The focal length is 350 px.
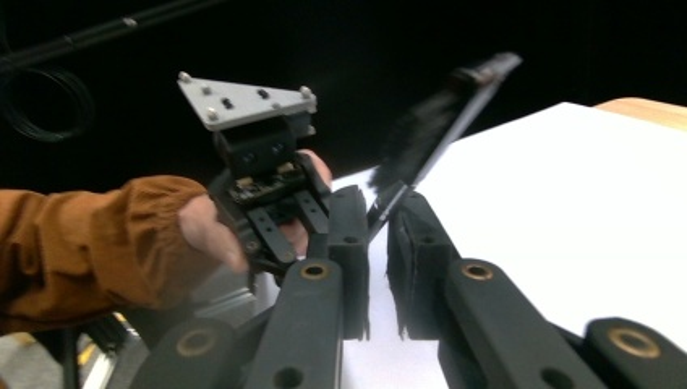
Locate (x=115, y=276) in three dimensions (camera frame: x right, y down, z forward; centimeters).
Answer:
(-20.2, 7.4, 31.2)

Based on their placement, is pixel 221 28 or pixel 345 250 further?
pixel 221 28

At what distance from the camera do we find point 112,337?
138.9 centimetres

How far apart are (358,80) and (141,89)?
0.61 metres

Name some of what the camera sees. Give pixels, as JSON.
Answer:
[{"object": "dark bristles", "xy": [441, 114]}]

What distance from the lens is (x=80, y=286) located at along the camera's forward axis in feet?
1.05

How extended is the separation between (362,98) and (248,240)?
943mm

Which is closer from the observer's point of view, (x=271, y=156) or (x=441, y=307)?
(x=441, y=307)

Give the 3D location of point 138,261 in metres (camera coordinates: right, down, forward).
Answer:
(-0.179, 0.060, 0.306)

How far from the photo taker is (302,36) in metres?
0.98

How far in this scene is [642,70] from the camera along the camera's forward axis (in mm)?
1067

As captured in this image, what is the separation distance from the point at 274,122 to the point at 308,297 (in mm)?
172

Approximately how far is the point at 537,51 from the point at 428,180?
0.96 m

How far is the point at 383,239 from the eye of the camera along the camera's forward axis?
1.255ft

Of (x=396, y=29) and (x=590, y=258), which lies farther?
(x=396, y=29)

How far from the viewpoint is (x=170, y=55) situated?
0.95 meters

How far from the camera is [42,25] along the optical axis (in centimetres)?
87.7

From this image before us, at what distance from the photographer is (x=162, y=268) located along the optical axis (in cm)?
30.9
